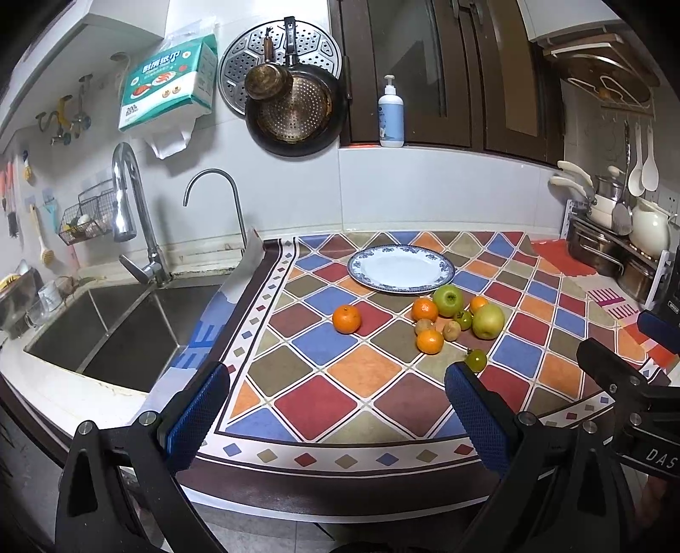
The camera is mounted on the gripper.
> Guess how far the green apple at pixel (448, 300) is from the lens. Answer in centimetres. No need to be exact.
I'd say 37 cm.
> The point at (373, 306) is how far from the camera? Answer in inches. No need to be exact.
Its depth is about 17 in.
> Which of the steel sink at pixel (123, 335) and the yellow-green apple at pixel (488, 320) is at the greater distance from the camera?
The steel sink is further away.
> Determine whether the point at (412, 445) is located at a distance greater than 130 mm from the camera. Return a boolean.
True
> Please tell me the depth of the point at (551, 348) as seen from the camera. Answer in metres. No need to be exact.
Depth: 0.29 m.
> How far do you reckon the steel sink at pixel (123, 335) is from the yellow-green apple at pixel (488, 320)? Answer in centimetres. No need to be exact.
Approximately 68 cm.
